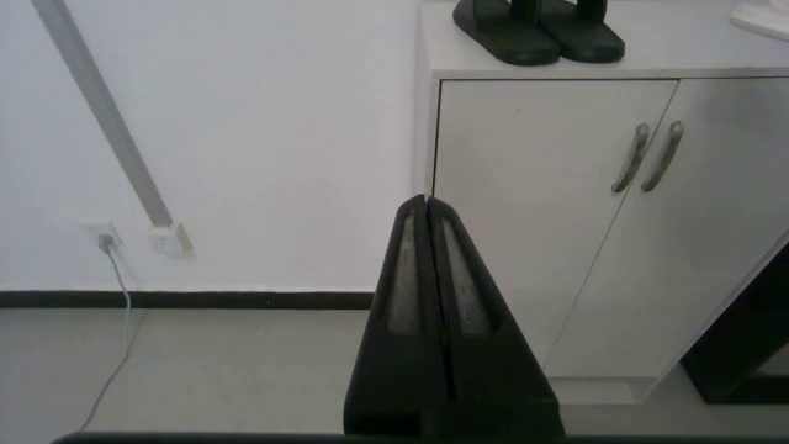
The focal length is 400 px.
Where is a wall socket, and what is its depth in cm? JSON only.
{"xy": [99, 231], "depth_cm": 93.9}
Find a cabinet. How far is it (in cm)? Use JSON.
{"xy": [530, 222], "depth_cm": 55.2}
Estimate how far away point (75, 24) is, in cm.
65.3
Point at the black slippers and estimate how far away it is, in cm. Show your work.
Location: (536, 25)
Endpoints: (465, 32), (614, 32)
Size in the image = 614 − 465 = 149 px
True size ≈ 16.8 cm
Depth = focal length × true size / size in the image = 400 × 16.8 / 149 = 45.1 cm
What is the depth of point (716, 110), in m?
0.447
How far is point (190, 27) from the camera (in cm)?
65.6
